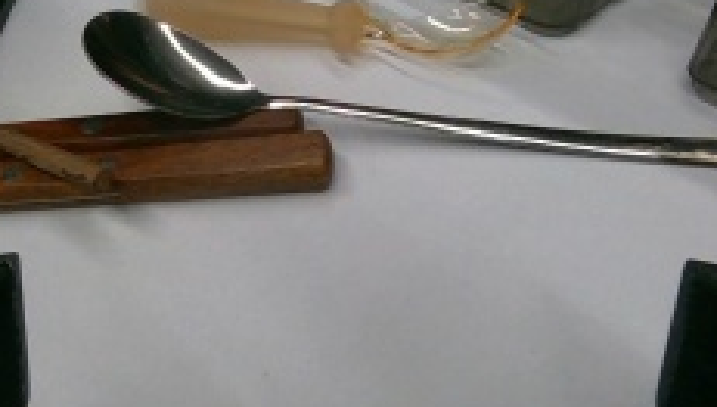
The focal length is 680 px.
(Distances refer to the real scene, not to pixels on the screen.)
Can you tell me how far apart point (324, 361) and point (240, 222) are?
0.048 m

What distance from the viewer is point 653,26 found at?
232 millimetres

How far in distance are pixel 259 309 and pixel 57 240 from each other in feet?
0.201

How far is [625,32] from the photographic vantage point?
230 millimetres

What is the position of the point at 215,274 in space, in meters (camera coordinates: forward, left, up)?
(0.165, 0.036, -0.018)

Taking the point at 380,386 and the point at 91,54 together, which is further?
the point at 91,54

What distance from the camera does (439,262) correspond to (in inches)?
6.56

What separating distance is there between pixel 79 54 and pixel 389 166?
0.411 ft

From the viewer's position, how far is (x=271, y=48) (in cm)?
23.1

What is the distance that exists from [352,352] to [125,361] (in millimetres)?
52

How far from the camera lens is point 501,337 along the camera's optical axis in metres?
0.152

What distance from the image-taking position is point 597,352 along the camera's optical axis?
0.491ft

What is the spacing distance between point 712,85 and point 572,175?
53 millimetres

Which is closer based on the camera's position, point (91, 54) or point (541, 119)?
point (91, 54)

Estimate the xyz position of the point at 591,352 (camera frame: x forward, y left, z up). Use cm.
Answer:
(15.0, -4.9, -3.2)

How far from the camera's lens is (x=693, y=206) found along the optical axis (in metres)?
0.178

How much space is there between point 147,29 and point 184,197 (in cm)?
4.8

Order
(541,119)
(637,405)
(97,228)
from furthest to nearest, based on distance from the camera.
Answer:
1. (541,119)
2. (97,228)
3. (637,405)

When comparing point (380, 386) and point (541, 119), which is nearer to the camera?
point (380, 386)

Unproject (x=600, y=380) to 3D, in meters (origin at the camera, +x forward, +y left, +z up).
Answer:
(0.145, -0.049, -0.037)

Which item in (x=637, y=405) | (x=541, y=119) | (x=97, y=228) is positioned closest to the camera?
(x=637, y=405)

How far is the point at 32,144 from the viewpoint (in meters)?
0.180

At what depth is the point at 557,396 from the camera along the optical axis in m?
0.143
